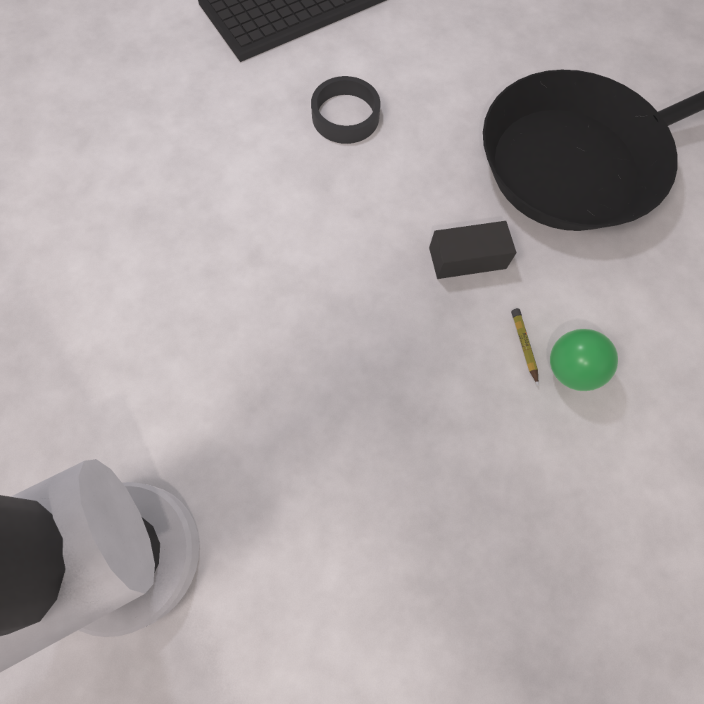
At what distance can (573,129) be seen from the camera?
0.69m

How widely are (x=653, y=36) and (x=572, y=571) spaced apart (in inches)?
30.02

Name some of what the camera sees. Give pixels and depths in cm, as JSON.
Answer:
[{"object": "box", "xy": [472, 249], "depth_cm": 58.6}, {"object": "ball", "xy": [583, 360], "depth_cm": 52.0}]

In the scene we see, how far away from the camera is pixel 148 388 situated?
563 mm

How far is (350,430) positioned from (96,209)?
41.8cm

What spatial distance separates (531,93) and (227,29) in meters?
0.43

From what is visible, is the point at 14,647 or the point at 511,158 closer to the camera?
the point at 14,647

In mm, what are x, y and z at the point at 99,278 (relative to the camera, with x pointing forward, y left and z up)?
(606, 297, 87)

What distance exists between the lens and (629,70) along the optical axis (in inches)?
29.00

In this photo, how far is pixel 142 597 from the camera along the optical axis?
0.46 m

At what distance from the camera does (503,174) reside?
66.5 centimetres

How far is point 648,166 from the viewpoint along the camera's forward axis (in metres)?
0.66

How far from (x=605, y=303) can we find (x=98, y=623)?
0.62 m

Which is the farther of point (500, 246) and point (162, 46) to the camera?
point (162, 46)

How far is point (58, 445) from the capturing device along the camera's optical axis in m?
0.54

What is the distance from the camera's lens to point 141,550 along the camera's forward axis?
0.38 m

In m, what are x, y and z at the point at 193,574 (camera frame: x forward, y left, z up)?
(0.497, 0.152, -0.215)

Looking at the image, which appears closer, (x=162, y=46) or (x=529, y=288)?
(x=529, y=288)
